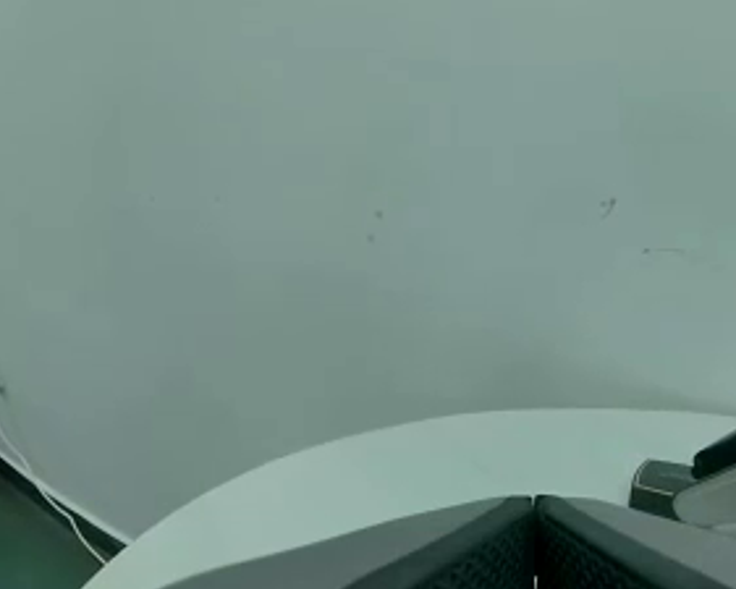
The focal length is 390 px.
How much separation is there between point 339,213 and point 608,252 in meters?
0.309

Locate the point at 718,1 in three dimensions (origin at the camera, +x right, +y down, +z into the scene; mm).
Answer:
(344, -344, 260)

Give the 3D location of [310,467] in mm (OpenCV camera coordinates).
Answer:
(-46, 120, 282)

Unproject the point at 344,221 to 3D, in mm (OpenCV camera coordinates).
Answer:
(-29, -83, 473)

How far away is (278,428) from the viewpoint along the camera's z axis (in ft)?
1.903

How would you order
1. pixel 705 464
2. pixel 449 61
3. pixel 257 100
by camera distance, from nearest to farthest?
pixel 705 464
pixel 449 61
pixel 257 100

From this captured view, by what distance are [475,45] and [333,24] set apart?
0.546 ft

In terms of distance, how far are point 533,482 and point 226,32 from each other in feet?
1.980

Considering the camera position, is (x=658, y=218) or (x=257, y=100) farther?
(x=257, y=100)

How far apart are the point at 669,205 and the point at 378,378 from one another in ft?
1.323

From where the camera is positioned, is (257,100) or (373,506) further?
(257,100)

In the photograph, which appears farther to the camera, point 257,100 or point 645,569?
point 257,100

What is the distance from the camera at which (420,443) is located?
31.2 centimetres

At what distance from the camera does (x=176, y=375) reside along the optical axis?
0.632 m

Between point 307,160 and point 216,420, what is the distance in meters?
0.403

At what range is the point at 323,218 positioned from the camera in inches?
18.99

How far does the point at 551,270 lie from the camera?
0.398 m

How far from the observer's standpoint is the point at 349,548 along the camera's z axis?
0.081 meters

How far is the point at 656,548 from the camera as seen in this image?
0.057m

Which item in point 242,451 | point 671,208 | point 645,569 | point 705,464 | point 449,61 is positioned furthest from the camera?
point 242,451

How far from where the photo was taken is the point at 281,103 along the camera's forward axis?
472 mm

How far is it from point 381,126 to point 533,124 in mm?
166

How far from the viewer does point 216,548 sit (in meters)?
0.213
